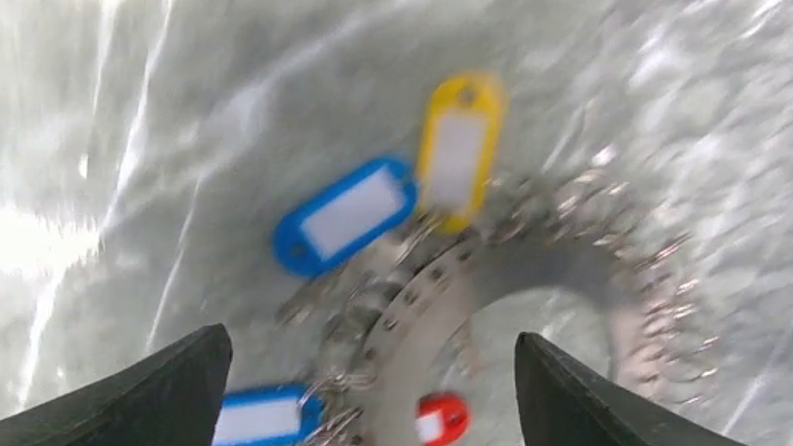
to avoid bumping into the yellow-tagged key at [468, 105], should the gripper go left or right?
=> left
In the wrist camera image, which vertical direction is the yellow-tagged key at [468, 105] from the blue-tagged key at [372, 201]? Reply with down or up.
=> up
Will the fingertips go beyond the blue-tagged key at [372, 201] if the gripper is pushed forward 3 centimetres?
=> No
After a forward step of 4 centimetres, would the gripper's fingertips sit beyond the yellow-tagged key at [468, 105]?
=> No
